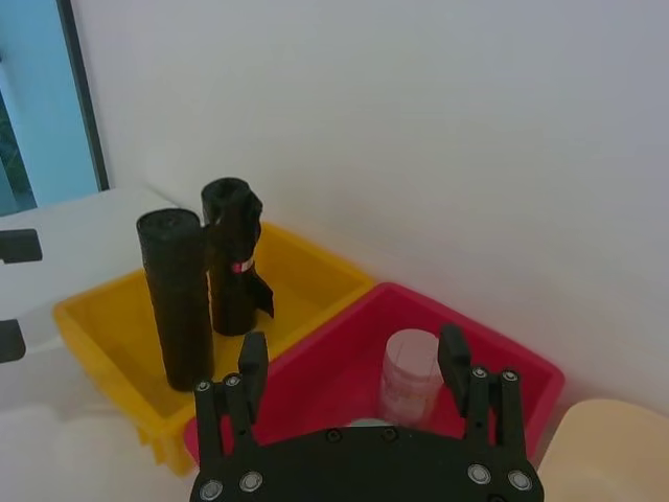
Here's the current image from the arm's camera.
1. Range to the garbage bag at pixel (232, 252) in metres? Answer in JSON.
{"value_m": 0.366}
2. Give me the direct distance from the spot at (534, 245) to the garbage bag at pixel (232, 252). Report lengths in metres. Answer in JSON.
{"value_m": 0.253}
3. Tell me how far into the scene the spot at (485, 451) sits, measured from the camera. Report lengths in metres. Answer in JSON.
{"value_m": 0.101}
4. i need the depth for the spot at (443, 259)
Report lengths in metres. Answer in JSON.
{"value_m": 0.381}
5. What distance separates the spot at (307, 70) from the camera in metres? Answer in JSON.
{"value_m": 0.404}
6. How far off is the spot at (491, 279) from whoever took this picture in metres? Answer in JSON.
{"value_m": 0.357}
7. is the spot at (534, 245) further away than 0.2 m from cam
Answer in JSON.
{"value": true}
